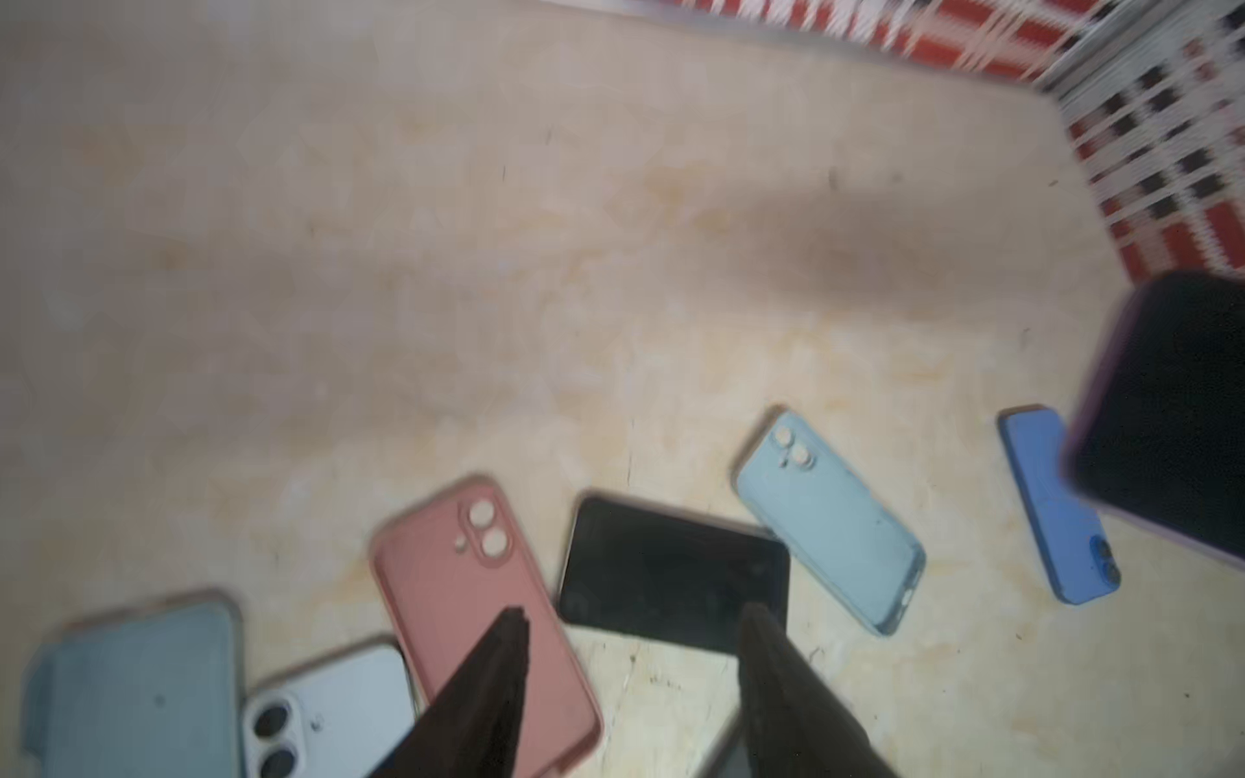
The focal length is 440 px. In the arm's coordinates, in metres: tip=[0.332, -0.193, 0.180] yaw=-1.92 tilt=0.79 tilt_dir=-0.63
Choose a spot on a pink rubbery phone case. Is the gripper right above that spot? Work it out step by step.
Pink rubbery phone case: at (447, 587)
Spot straight below the gripper: (544, 567)
Offset right in the picture ≈ -0.052 m
Offset up in the picture ≈ -0.008 m
Picture right, in the arm's axes = (cos(yaw), sin(yaw)) = (cos(-1.92), sin(-1.92)) = (-0.342, -0.940)
Picture up, in the arm's axes = (-sin(yaw), cos(yaw)) = (0.940, -0.342)
Move = offset right · picture right + offset up · picture up = -0.052 · (-0.342, -0.940) + (-0.008) · (0.940, -0.342) = (0.010, 0.052) m
Goal = tip + move = (0.332, -0.193) + (0.010, 0.052) = (0.342, -0.141) m
Distance to move = √(0.010² + 0.052²) = 0.053 m
Lined up (within 0.02 m)? 0.053 ≥ 0.02, so no
